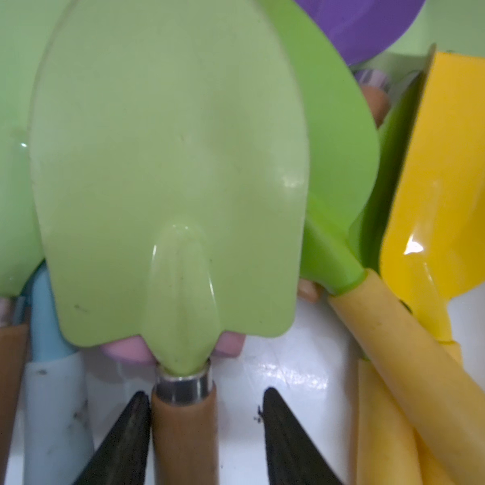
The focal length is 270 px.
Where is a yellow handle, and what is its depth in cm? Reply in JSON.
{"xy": [475, 441], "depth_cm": 7.8}
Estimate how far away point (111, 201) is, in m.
0.070
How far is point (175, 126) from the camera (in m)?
0.067
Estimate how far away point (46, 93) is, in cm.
6.3
